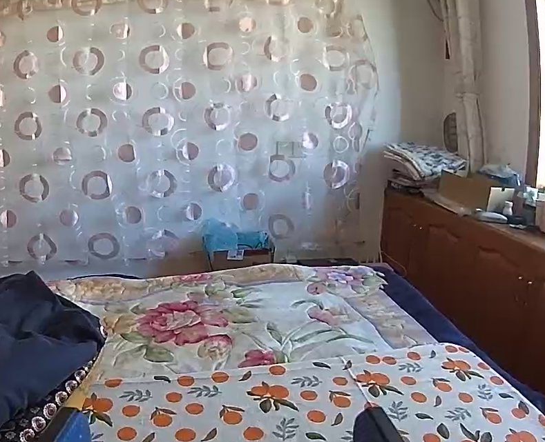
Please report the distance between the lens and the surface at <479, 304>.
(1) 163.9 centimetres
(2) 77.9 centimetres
(1) 163.9 centimetres
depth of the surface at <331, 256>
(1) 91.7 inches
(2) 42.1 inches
(1) 91.7 inches
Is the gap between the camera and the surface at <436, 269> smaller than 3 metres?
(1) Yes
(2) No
(1) Yes
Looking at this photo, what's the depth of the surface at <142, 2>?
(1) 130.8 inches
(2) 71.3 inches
(2) 71.3 inches
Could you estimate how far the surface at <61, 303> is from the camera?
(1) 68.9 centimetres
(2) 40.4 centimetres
(2) 40.4 centimetres
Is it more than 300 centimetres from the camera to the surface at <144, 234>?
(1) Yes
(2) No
(2) No
